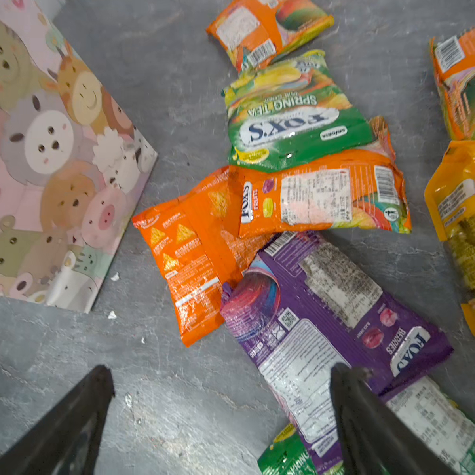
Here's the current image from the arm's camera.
If you kept only the pixel columns with index above width / 2, would the purple packet at (321, 309) still be visible?
(a) yes (b) no
(a) yes
Suppose a detector swapped the horizontal pixel positions of the orange packet at (190, 263) and the green packet at (292, 123), with x growing rightward. Would the x-value it gives the green packet at (292, 123) be too small or too large?
(a) too large (b) too small
(b) too small
If a robot sorting these two by position mixed up its rule and ordered them left-to-right instead of right-to-left, which comes first, the orange packet at (190, 263) or the green packet at (292, 123)?
(a) the green packet (b) the orange packet
(b) the orange packet
Where should a robot be, right or left of the purple packet at (321, 309), to push it away from the side edge of the picture it's nearest?
(a) left (b) right
(b) right
